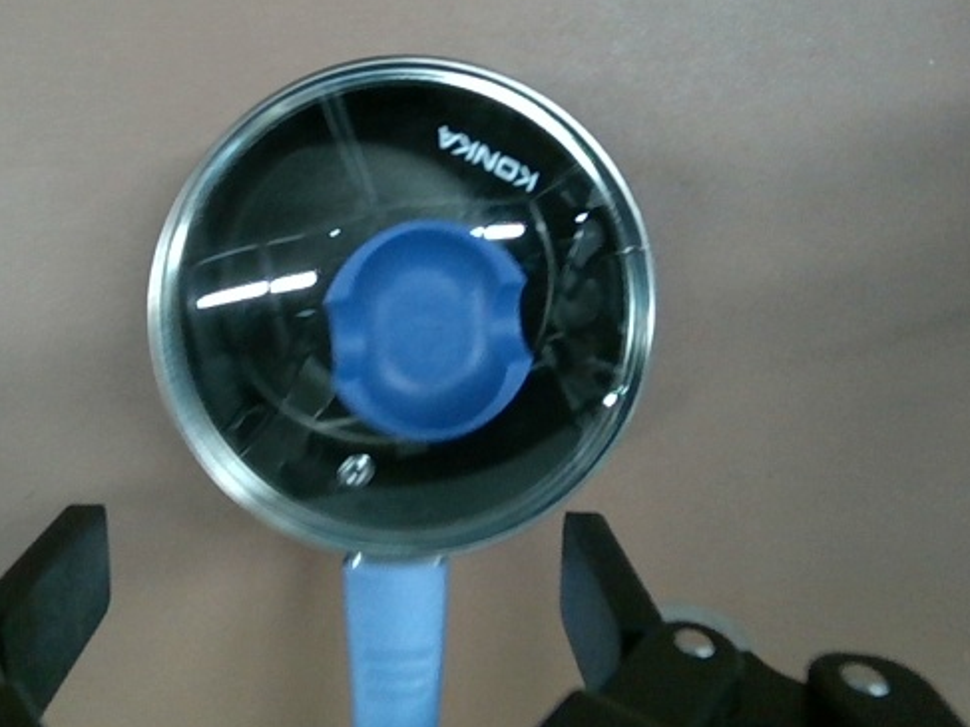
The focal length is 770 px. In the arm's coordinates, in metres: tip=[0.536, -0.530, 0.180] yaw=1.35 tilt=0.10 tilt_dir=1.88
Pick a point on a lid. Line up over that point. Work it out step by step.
Lid: at (403, 283)
Spot straight below the gripper: (330, 433)
Gap right in the image ≈ 0.021 m
Gap up in the image ≈ 0.054 m
Image right, in the arm's axes = (cos(yaw), sin(yaw)) = (cos(1.35), sin(1.35)) = (0.219, 0.976)
Image up, in the arm's axes = (-sin(yaw), cos(yaw)) = (-0.976, 0.219)
Move = gap right × image right + gap up × image up = 0.021 × (0.219, 0.976) + 0.054 × (-0.976, 0.219) = (-0.048, 0.032) m
New position = tip + move = (0.536, -0.530) + (-0.048, 0.032) = (0.488, -0.498) m
Length of the move = √((-0.048)² + 0.032²) = 0.058 m
Lined up to begin with (within 0.02 m)? 0.058 ≥ 0.02, so no
